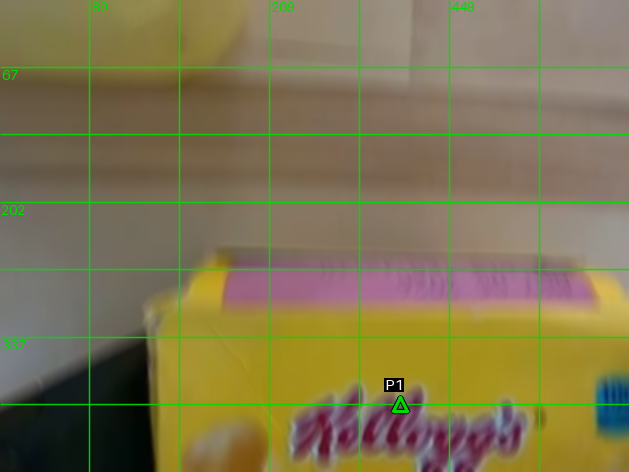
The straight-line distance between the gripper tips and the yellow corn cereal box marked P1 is 3.5 centimetres.
